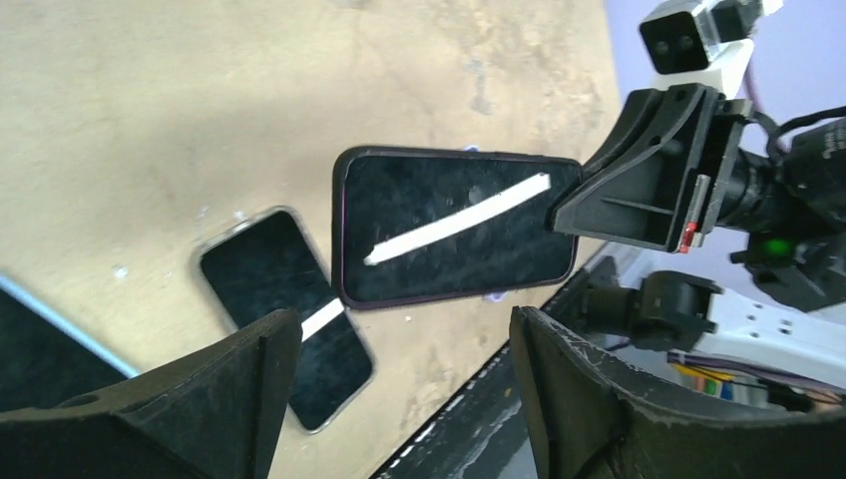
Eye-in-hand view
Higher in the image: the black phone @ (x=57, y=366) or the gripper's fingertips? the gripper's fingertips
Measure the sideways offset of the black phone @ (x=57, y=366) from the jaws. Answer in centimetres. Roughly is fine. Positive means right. -17
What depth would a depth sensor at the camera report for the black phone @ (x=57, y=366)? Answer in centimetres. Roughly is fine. 20
